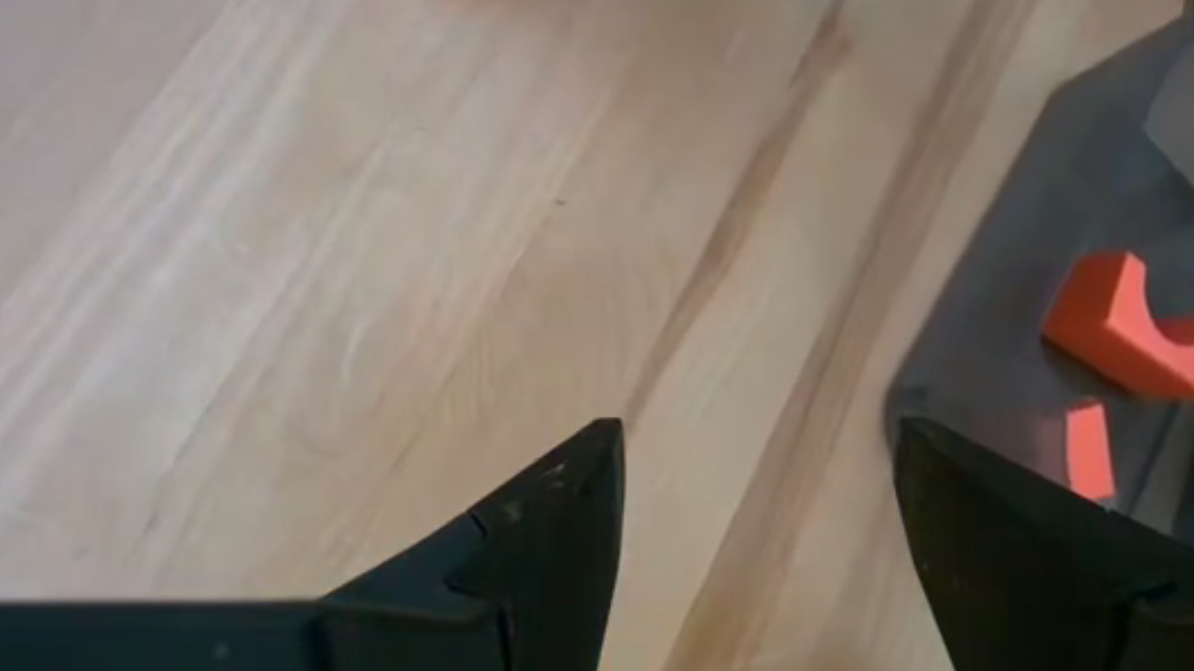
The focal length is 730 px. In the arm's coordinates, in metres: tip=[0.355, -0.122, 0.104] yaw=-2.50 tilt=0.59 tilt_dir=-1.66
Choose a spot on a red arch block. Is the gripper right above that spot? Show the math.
Red arch block: at (1163, 357)
Where the gripper would land: (577, 430)
Error right in the image ≈ 0.188 m
Error up in the image ≈ 0.022 m
Image right, in the arm's axes = (cos(yaw), sin(yaw)) = (cos(-2.50), sin(-2.50)) = (-0.801, -0.598)
Image up, in the arm's axes = (-sin(yaw), cos(yaw)) = (0.598, -0.801)
Move = error right × image right + error up × image up = 0.188 × (-0.801, -0.598) + 0.022 × (0.598, -0.801) = (-0.137, -0.130) m
Goal = tip + move = (0.355, -0.122) + (-0.137, -0.130) = (0.218, -0.252) m
Distance to move = √((-0.137)² + (-0.130)²) = 0.189 m
Lined up (within 0.02 m)? 0.189 ≥ 0.02, so no
